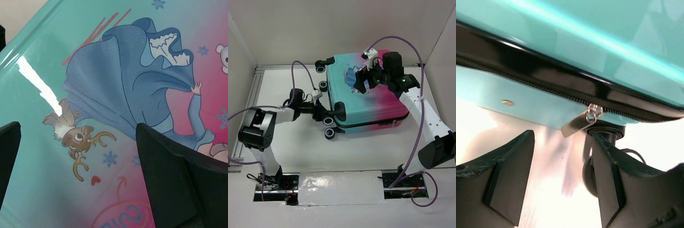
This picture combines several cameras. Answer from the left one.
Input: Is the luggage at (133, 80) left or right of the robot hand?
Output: Right
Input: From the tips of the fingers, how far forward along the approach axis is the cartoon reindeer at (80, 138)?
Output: 1.9 cm
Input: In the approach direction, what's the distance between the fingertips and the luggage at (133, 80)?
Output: 6.8 cm
